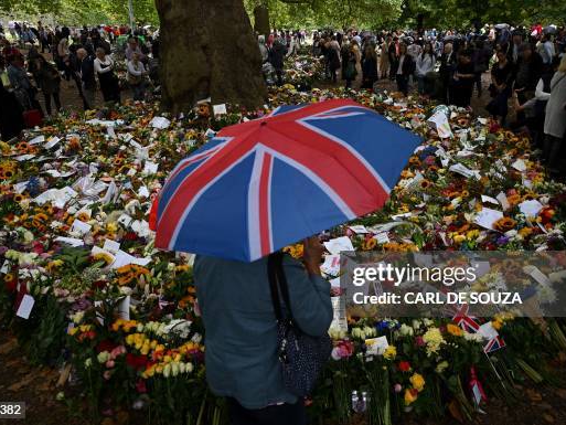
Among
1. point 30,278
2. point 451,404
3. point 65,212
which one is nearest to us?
point 451,404

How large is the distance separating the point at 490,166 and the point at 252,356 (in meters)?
5.43

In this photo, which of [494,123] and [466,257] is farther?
[494,123]

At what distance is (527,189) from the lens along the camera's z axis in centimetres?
560

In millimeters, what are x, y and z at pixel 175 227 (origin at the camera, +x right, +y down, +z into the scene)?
(-395, 57, 1804)

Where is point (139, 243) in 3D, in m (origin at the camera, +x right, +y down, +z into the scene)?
(-1.50, 0.32, 5.09)

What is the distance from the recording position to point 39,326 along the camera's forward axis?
4.10 metres

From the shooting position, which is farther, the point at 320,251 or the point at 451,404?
the point at 451,404

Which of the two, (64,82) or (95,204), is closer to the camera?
(95,204)

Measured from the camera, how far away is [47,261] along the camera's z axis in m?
4.52

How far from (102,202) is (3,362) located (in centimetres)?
231

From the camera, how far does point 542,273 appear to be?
406 centimetres

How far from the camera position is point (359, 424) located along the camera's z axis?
330 cm

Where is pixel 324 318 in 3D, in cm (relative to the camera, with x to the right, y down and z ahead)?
(17, 43, 197)

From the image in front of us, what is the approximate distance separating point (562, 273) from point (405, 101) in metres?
6.95

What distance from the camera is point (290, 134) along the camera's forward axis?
200cm

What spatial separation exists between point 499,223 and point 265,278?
3.64 metres

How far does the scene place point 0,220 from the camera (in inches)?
216

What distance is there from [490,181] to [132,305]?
4.33 metres

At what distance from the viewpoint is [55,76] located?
11.2 meters

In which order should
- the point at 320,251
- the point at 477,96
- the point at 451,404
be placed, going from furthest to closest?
the point at 477,96 → the point at 451,404 → the point at 320,251

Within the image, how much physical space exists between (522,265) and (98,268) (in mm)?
3705

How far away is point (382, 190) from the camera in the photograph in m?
1.98
